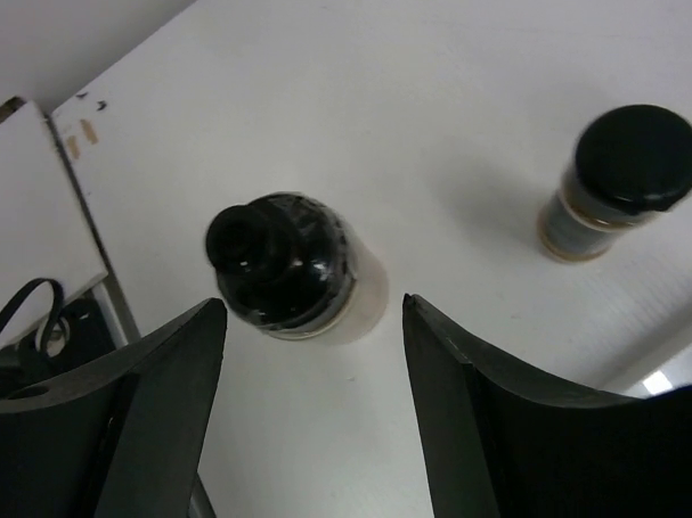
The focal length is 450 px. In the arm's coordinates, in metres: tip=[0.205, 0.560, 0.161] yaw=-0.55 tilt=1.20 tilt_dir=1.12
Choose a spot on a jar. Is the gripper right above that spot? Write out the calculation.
Jar: at (627, 175)
Spot straight below the gripper: (343, 324)
Error right in the picture ≈ 0.108 m
Error up in the picture ≈ 0.044 m
Picture right, in the arm's axes = (cos(yaw), sin(yaw)) = (cos(-0.55), sin(-0.55)) = (0.853, -0.523)
Picture up, in the arm's axes = (-sin(yaw), cos(yaw)) = (0.523, 0.853)
Move = error right × picture right + error up × picture up = 0.108 × (0.853, -0.523) + 0.044 × (0.523, 0.853) = (0.115, -0.019) m
Goal = tip + move = (0.205, 0.560) + (0.115, -0.019) = (0.320, 0.541) m
Length of the move = √(0.115² + (-0.019)²) = 0.117 m
Lined up (within 0.02 m)? 0.117 ≥ 0.02, so no
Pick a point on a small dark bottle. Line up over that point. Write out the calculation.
Small dark bottle: at (283, 253)
Spot straight below the gripper: (343, 324)
Error right in the picture ≈ -0.011 m
Error up in the picture ≈ 0.019 m
Picture right, in the arm's axes = (cos(yaw), sin(yaw)) = (cos(-0.55), sin(-0.55)) = (0.853, -0.523)
Picture up, in the arm's axes = (-sin(yaw), cos(yaw)) = (0.523, 0.853)
Move = error right × picture right + error up × picture up = -0.011 × (0.853, -0.523) + 0.019 × (0.523, 0.853) = (0.001, 0.022) m
Goal = tip + move = (0.205, 0.560) + (0.001, 0.022) = (0.206, 0.582) m
Length of the move = √(0.001² + 0.022²) = 0.022 m
Lined up to begin with (within 0.02 m)? 0.022 ≥ 0.02, so no
